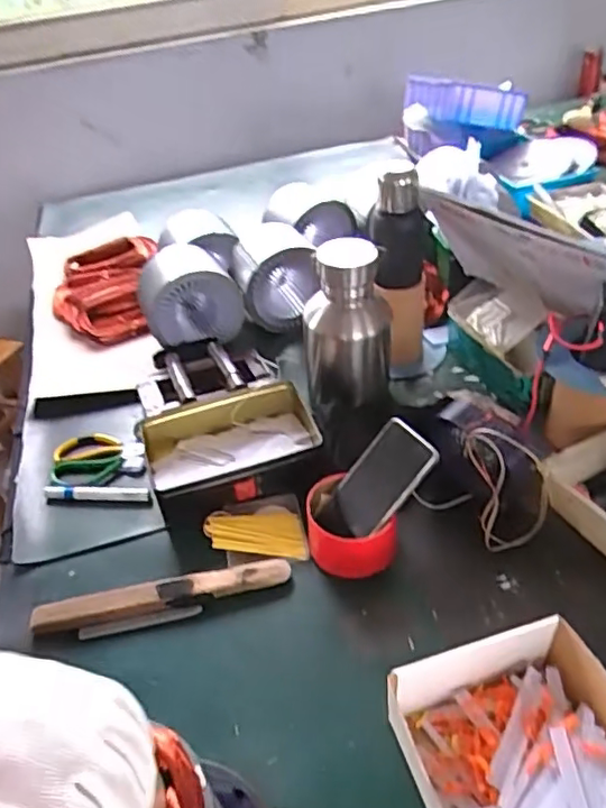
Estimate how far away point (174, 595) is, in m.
0.686
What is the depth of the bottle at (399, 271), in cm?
92.2
